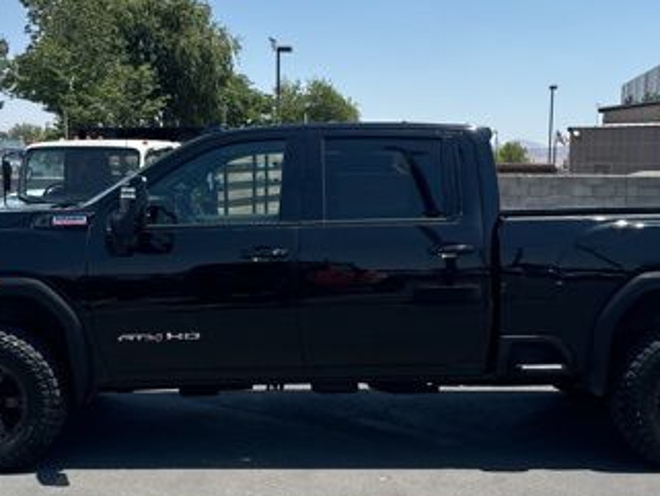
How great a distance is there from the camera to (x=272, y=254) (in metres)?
5.03

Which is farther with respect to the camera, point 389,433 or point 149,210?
point 389,433

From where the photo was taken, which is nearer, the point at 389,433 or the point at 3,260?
the point at 3,260

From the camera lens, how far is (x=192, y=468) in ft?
17.0

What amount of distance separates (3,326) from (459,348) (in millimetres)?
2661

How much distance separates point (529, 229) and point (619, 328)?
85cm

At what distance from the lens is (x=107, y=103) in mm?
30729

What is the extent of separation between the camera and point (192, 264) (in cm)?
500

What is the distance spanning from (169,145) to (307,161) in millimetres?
7758

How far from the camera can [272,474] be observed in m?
5.09

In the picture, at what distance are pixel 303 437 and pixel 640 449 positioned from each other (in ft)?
6.81

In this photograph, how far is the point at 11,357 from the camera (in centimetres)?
497

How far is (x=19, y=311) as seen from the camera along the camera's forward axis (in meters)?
5.15

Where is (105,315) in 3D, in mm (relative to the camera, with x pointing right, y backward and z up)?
(-1274, -5008, -386)

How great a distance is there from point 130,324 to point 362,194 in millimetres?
1536

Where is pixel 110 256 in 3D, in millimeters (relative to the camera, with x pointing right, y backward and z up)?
(-1247, -4998, -47)

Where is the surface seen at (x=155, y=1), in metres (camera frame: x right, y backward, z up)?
(-7.49, -37.98, 10.56)

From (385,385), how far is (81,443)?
203 cm

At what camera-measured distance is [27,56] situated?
34571 mm

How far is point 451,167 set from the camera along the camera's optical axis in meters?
5.26
